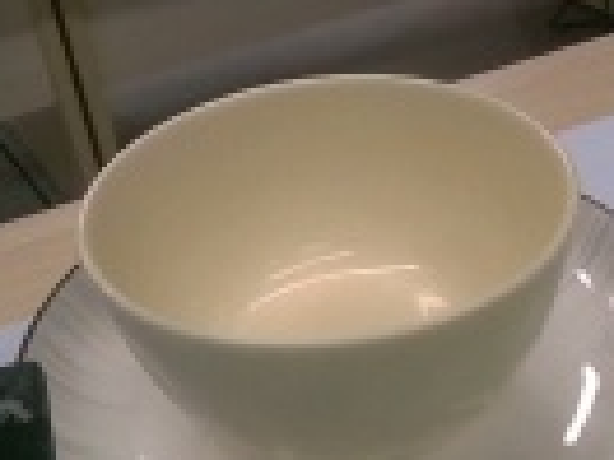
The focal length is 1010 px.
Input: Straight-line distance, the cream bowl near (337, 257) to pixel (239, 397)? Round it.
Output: 0.11 metres
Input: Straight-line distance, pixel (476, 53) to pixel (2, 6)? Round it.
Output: 0.92 metres
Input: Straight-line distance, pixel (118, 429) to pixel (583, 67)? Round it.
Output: 0.32 metres
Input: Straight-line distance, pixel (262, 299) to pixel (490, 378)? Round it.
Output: 0.10 metres
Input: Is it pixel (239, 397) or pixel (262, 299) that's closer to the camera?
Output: pixel (239, 397)
